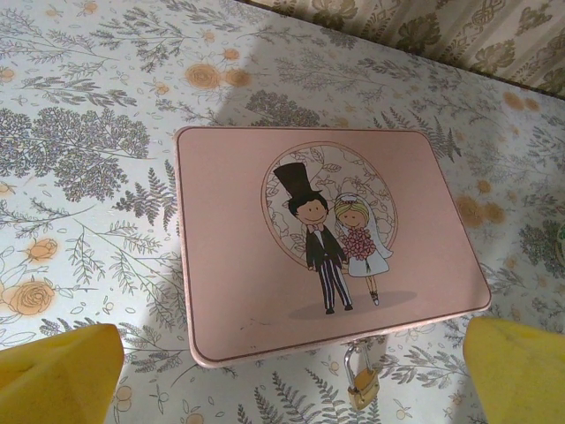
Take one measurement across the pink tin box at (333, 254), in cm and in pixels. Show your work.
Real size ≈ 17.8 cm
Opposite edges: (322, 129), (342, 342)
Size in the image = sqrt((342 - 322)^2 + (342 - 129)^2) = 214 px
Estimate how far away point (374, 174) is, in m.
0.30
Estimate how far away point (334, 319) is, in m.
0.24
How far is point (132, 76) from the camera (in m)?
0.38
